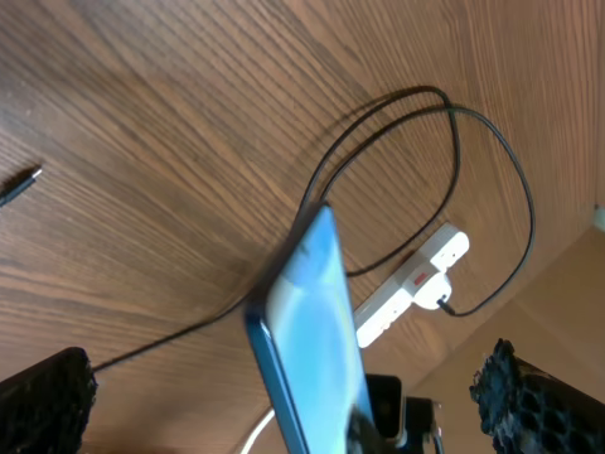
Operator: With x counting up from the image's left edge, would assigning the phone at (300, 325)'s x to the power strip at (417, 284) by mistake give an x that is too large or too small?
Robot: Too small
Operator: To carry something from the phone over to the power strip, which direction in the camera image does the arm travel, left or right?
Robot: Right
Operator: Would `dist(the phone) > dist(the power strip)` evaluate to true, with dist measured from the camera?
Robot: No
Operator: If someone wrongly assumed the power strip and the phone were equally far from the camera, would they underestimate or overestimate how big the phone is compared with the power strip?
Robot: Overestimate
